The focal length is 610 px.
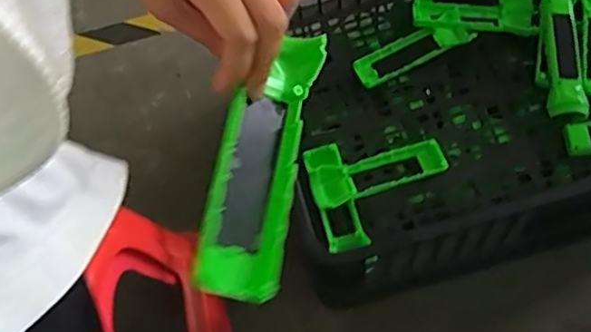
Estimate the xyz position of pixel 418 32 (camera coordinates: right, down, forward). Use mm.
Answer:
(165, -179, 815)

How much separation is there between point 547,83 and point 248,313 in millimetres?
494

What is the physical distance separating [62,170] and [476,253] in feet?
1.663

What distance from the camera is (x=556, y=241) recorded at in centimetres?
77.9

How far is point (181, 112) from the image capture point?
96.9cm

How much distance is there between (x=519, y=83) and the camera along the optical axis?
30.79 inches

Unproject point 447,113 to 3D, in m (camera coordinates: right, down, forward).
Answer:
(0.199, -0.068, 0.789)

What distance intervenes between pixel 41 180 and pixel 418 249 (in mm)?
459

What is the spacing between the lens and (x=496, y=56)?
2.652 ft

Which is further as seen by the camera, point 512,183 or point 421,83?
point 421,83

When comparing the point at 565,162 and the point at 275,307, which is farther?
the point at 275,307

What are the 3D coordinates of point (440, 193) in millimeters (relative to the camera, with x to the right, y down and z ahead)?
(177, 34, 737)

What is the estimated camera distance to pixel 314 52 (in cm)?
37.0

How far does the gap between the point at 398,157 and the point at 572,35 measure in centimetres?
29.2

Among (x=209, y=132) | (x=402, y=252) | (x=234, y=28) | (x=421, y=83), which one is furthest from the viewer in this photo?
(x=209, y=132)

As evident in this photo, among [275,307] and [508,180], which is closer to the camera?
[508,180]

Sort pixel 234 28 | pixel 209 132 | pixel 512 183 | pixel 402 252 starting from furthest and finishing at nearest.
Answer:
pixel 209 132
pixel 512 183
pixel 402 252
pixel 234 28

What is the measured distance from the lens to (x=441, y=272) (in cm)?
72.8

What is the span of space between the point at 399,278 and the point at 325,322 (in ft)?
0.583

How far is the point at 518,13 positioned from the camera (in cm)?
81.8

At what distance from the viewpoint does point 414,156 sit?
746 mm

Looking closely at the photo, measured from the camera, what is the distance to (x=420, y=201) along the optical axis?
0.724 metres

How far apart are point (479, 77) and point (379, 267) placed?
12.45 inches
